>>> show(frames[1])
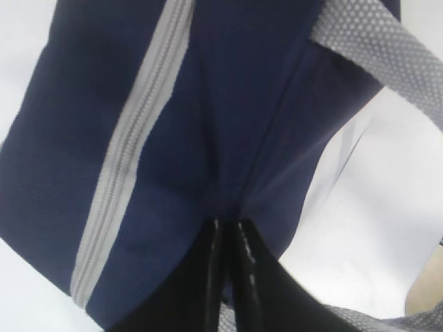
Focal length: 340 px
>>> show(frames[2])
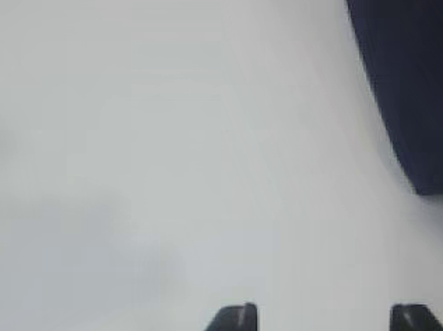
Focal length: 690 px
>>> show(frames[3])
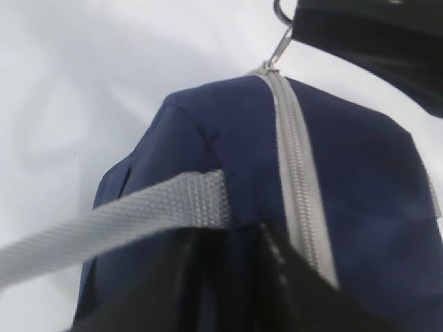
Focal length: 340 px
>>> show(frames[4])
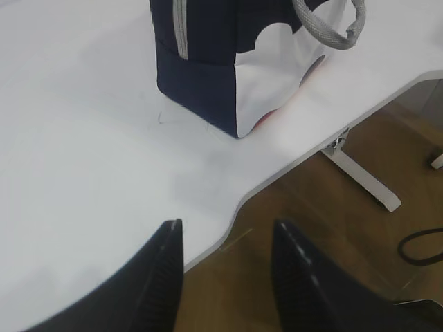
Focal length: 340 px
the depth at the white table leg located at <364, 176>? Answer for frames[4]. 1253 millimeters
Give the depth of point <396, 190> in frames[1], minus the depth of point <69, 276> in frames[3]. 51 millimeters
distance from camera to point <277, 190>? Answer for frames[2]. 421 millimeters
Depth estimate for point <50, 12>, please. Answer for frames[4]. 639 millimeters
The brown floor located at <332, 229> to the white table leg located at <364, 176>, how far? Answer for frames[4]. 240 millimeters
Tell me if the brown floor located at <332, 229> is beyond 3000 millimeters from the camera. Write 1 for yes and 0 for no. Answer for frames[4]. 0
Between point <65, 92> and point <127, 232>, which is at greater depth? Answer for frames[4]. point <65, 92>
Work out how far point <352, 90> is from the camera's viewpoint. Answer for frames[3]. 437 millimeters
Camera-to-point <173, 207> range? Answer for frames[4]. 374 millimeters
